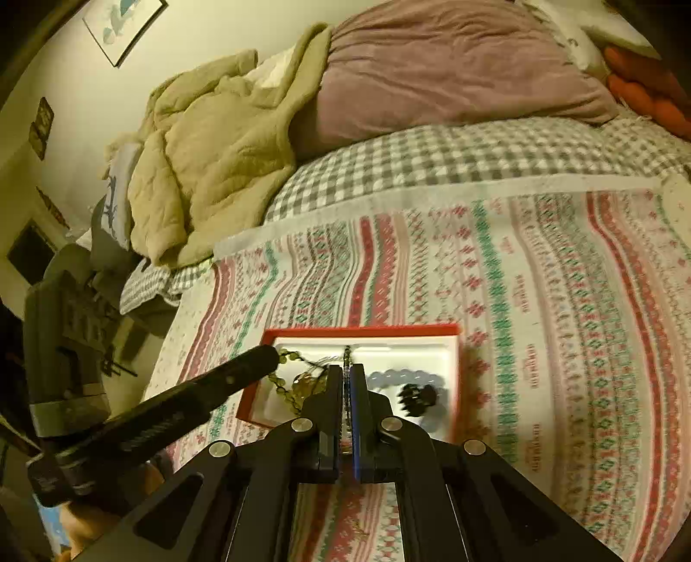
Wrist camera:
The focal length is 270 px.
| direct distance the surface at 356,316–the surface at 394,197 (m) | 0.162 |
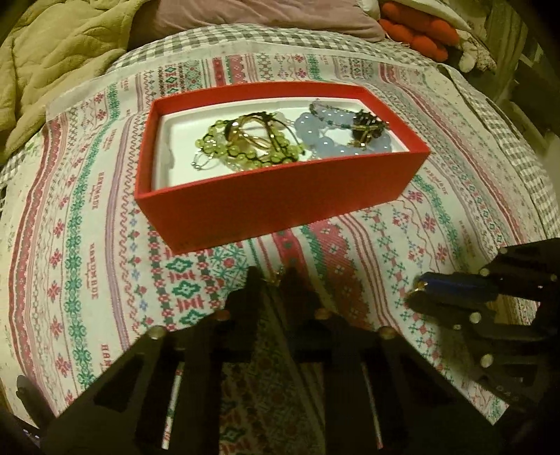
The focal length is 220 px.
| direct distance the surface at 173,182–the surface at 289,245 (m) | 0.077 |
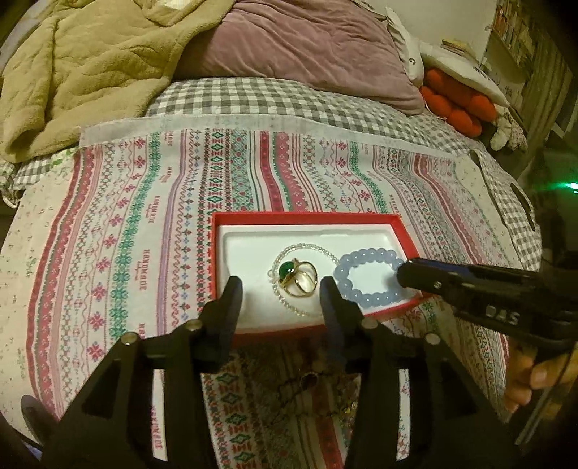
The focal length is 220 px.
| direct distance the surface at 303,117–the surface at 199,130 (m) | 0.173 |
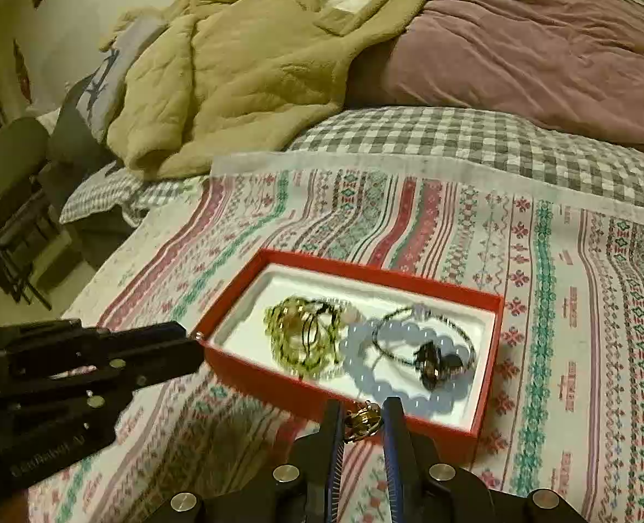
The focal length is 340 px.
| direct distance the surface at 223,298–the surface at 608,130 (m) | 0.618 |
